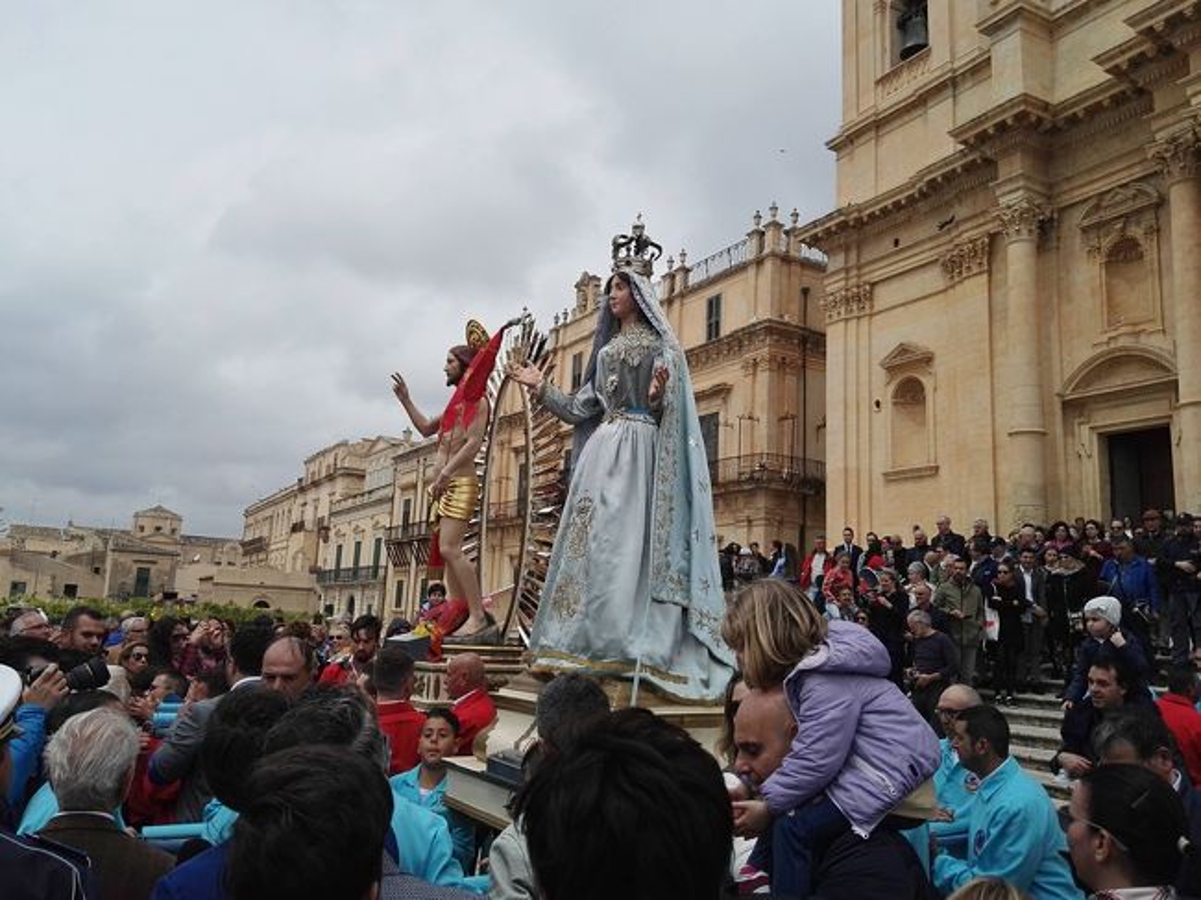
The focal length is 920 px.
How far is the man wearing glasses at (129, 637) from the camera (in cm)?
662.1
